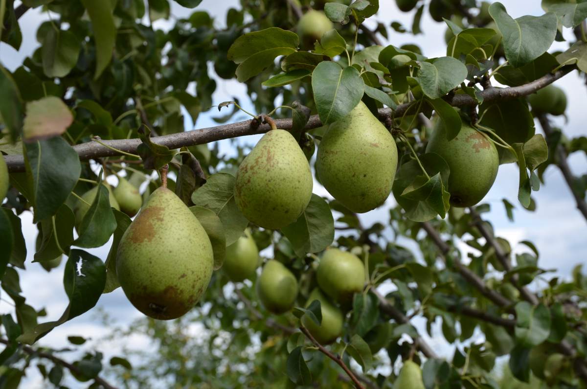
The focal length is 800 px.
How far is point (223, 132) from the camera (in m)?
0.603
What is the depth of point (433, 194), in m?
0.601
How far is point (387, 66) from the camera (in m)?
0.679
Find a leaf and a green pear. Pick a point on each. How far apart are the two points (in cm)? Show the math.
Leaf: at (76, 290), depth ≈ 56.8 cm
Green pear: at (164, 257), depth ≈ 55.3 cm
Difference in the image plane ≈ 6.9 cm
Depth difference = 56.8 - 55.3 = 1.5 cm
Total distance = √(difference in the image plane² + depth difference²) = √(6.9² + 1.5²) = 7.1 cm
